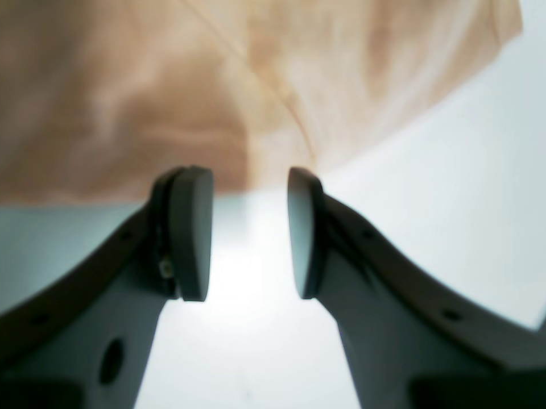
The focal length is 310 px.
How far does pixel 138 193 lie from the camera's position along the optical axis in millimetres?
165

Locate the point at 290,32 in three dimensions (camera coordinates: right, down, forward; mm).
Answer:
(9, -97, 178)

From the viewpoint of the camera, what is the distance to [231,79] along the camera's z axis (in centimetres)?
17.2

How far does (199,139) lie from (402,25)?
0.140 metres

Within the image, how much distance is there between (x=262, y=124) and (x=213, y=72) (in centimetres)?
3.9

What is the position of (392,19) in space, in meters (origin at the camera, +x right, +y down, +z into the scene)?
(0.071, -0.110, 0.191)

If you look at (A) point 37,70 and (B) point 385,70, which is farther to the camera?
(B) point 385,70

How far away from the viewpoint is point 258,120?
180mm

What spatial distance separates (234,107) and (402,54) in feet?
0.359

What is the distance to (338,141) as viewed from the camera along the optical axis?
19.8 centimetres

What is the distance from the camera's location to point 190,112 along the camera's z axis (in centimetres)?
16.7

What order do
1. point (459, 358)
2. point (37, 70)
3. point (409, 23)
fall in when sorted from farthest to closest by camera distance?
point (409, 23), point (37, 70), point (459, 358)

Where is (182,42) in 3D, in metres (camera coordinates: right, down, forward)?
(-0.048, -0.086, 0.161)

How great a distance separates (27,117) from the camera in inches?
5.61

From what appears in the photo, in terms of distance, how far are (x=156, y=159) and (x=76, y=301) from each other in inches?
4.55

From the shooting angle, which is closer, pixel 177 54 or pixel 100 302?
pixel 100 302

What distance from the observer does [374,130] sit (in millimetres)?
204

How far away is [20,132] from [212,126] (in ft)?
0.312

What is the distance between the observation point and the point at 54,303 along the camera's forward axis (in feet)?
0.186

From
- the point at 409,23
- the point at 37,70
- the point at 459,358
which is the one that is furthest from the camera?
the point at 409,23

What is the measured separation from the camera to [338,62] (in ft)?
0.616

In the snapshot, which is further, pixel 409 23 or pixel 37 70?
pixel 409 23
